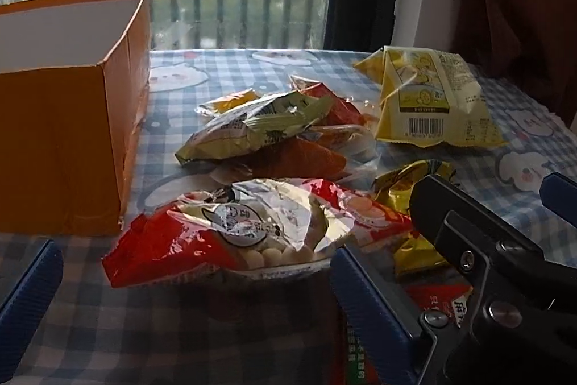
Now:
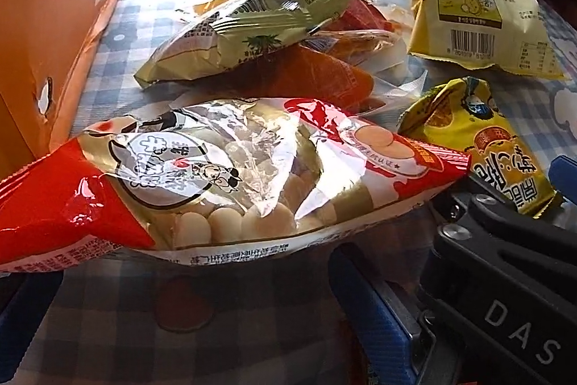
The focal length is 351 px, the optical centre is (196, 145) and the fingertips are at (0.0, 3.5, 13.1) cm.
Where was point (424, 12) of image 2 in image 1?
[388, 106]
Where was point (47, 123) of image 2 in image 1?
[123, 186]
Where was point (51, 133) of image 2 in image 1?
[123, 193]
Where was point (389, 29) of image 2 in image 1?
[361, 122]
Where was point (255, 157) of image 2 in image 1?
[287, 218]
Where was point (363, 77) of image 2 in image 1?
[339, 158]
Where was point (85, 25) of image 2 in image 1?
[134, 113]
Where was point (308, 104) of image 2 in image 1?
[317, 183]
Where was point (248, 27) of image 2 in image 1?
[266, 124]
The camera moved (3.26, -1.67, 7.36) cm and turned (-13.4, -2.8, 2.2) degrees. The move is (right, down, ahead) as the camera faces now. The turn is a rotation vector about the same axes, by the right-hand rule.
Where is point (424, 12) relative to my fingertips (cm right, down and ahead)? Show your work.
Match in image 1: (388, 106)
Lens distortion: too large to triangulate
Depth ≈ 19.1 cm
Right of the camera ≈ 15.7 cm
Down from the camera ≈ -9.2 cm
From the fingertips = (right, down, depth) - fingertips = (15.7, -9.2, 19.1) - (0.0, 3.5, 13.1) = (15.7, -12.7, 6.0) cm
Would closing now pinch that exact spot? no
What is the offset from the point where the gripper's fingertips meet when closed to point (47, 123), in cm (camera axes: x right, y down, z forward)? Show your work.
Match in image 1: (123, 186)
Lens distortion: too large to triangulate
Depth ≈ 15.1 cm
Right of the camera ≈ -6.9 cm
Down from the camera ≈ -1.0 cm
From the fingertips = (right, down, depth) - fingertips = (-6.9, -1.0, 15.1) - (0.0, 3.5, 13.1) = (-6.9, -4.5, 2.0) cm
Would closing now pinch that exact spot? no
